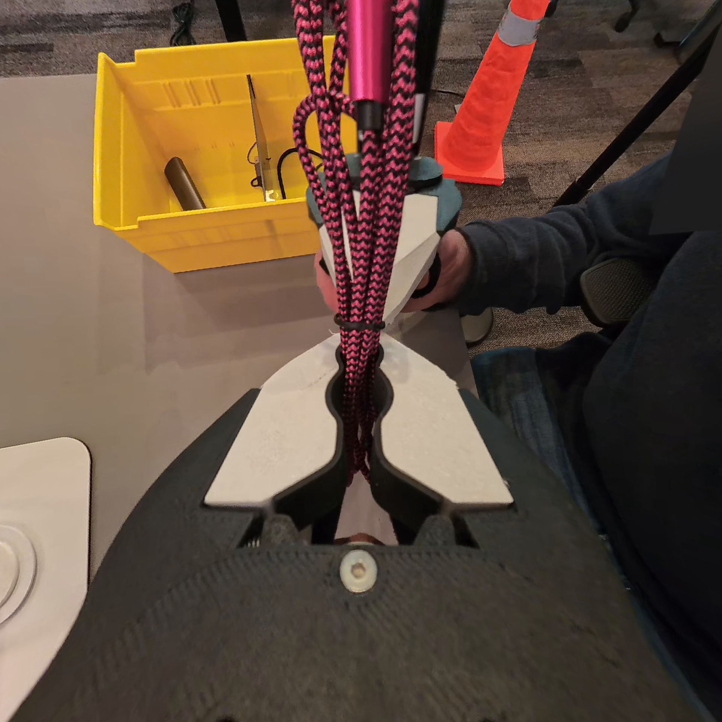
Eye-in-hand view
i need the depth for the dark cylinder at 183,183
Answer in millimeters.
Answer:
371
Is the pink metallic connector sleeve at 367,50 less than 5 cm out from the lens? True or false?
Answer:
False
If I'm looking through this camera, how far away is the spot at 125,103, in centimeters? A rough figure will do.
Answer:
34
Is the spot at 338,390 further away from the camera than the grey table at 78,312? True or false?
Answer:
False
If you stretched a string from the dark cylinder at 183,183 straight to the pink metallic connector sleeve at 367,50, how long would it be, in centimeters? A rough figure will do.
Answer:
40
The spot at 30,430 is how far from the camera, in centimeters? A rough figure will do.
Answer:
31
